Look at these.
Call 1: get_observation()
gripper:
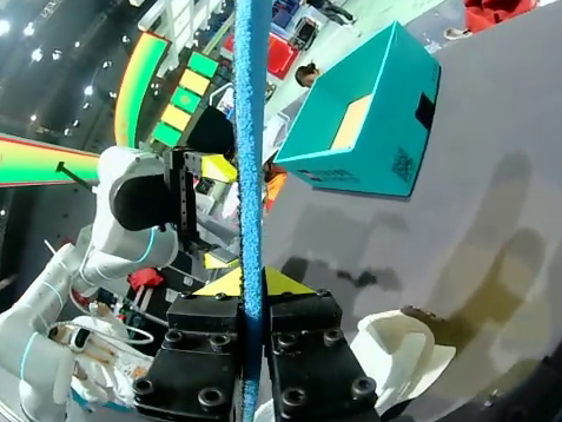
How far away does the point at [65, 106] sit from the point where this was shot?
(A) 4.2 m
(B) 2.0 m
A
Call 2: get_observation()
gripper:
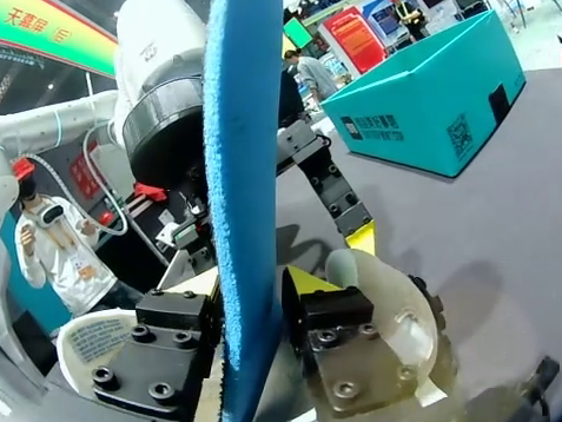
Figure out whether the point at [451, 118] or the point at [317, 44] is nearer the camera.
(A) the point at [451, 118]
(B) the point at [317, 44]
A
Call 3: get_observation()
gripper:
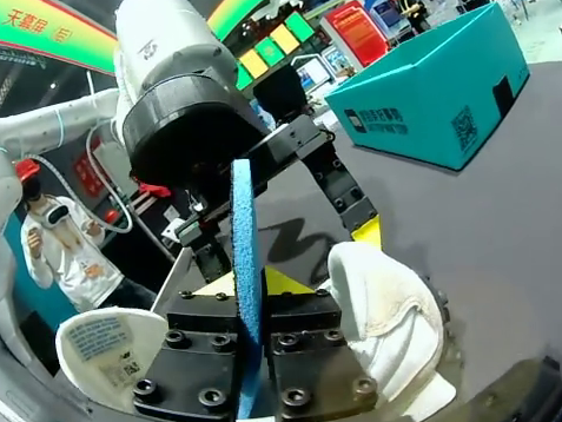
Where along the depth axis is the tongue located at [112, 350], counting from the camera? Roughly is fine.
0.1 m
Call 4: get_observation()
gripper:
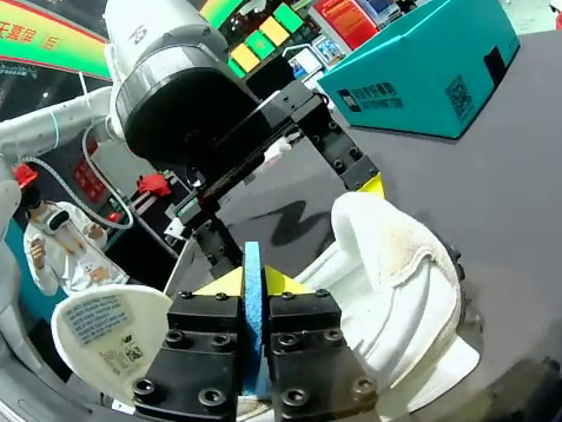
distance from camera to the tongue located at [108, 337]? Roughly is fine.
0.1 m
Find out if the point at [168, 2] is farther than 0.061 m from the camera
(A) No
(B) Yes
B
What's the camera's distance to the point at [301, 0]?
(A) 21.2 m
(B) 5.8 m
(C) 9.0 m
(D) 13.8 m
B
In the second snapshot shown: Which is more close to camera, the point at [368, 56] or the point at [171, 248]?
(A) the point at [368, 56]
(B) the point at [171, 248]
B
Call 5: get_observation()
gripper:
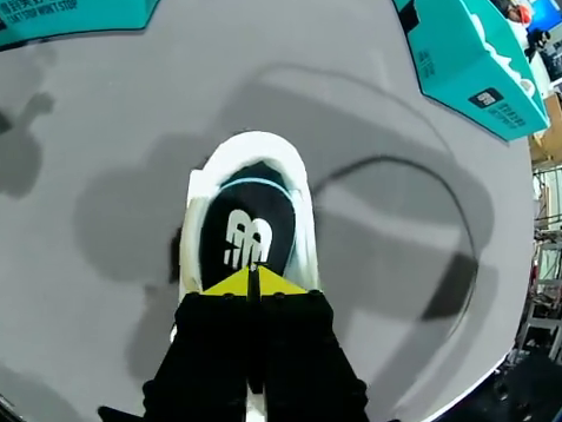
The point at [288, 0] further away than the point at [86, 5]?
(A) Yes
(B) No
A
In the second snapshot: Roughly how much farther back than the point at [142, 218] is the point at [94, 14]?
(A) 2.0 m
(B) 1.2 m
B
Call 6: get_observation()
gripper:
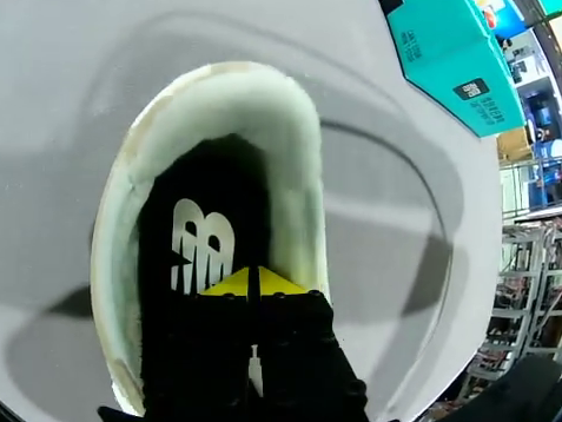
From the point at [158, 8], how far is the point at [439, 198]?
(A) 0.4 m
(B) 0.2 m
A
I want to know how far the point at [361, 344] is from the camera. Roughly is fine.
0.2 m
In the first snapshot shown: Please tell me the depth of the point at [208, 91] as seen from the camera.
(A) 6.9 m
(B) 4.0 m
A
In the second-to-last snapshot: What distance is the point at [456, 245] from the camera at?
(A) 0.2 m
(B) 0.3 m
B
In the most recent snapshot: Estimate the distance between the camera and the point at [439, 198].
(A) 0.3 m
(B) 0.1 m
A
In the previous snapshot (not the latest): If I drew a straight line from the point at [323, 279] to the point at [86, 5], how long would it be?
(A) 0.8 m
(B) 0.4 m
B
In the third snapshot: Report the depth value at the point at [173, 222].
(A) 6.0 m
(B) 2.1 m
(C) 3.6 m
B
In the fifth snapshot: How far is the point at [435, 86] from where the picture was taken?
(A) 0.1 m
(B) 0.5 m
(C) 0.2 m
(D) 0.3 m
D
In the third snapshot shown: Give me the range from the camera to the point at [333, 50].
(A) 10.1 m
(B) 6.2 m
B
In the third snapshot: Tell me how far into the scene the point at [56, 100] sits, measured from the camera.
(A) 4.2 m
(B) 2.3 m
A
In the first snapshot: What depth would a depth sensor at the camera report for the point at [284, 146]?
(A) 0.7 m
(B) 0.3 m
A
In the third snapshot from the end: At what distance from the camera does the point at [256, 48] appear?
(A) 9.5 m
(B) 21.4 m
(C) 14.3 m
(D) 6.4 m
D
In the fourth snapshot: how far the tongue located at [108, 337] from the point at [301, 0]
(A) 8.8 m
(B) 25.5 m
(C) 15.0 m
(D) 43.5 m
A
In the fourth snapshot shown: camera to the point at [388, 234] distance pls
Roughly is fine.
0.1 m
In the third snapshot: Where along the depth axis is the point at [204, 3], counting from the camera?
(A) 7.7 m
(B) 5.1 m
B
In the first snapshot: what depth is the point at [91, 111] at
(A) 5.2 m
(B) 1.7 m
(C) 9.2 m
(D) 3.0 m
A
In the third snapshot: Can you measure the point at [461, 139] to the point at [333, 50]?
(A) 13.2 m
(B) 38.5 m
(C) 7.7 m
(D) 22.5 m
C
